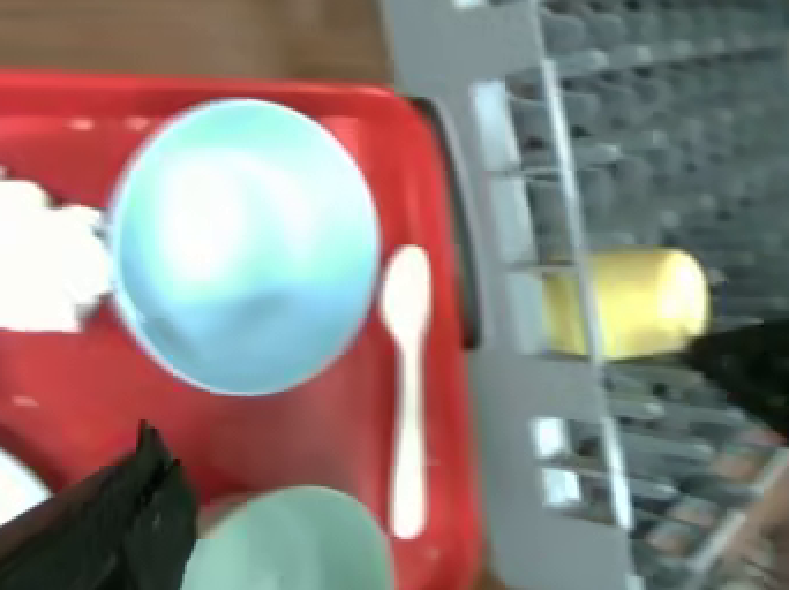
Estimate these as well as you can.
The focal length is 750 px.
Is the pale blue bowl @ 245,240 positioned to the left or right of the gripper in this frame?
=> Left
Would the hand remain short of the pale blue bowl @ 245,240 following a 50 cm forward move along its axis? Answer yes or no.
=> No
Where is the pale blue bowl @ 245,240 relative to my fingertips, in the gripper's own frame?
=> 12.0 cm left, 8.9 cm down, 23.4 cm forward
